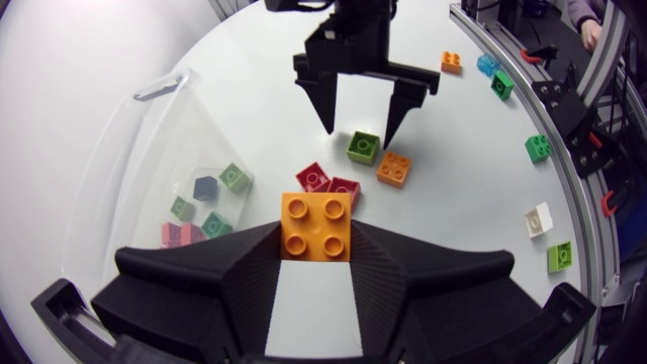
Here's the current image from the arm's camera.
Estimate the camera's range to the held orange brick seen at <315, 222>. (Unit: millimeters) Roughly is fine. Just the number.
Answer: 96
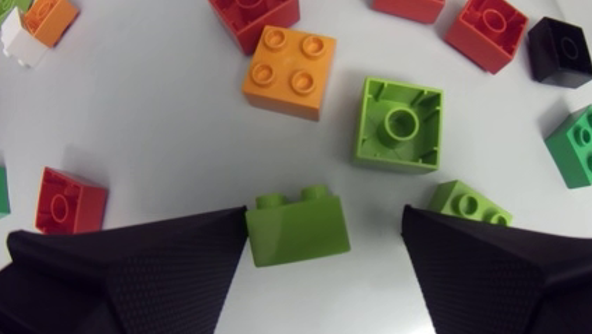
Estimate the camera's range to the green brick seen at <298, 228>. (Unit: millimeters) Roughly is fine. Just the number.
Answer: 101
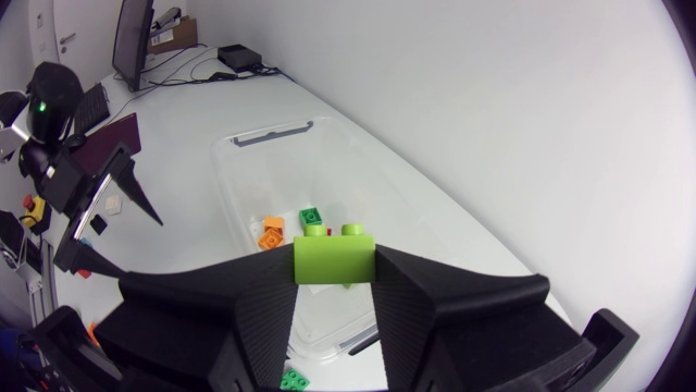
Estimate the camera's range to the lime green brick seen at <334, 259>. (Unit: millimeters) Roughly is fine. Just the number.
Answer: 93
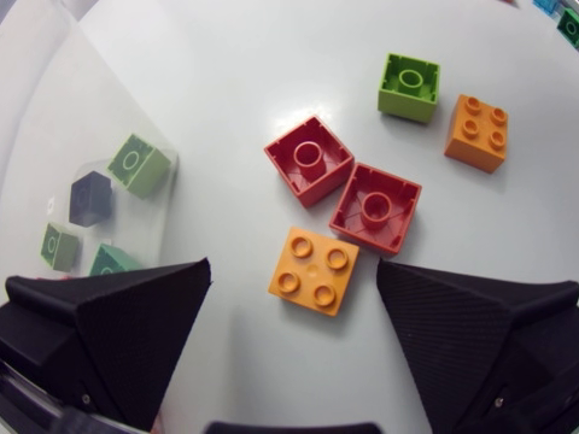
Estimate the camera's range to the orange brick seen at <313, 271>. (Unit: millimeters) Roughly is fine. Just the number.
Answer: 114
